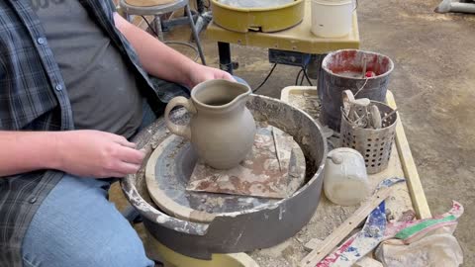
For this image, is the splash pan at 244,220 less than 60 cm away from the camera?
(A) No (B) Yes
A
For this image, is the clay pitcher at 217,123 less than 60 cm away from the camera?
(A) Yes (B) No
B
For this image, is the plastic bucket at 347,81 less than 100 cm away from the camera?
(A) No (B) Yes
A
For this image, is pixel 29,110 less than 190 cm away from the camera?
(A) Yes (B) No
A
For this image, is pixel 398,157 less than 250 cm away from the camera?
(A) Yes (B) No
A
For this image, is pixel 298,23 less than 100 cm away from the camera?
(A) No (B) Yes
A
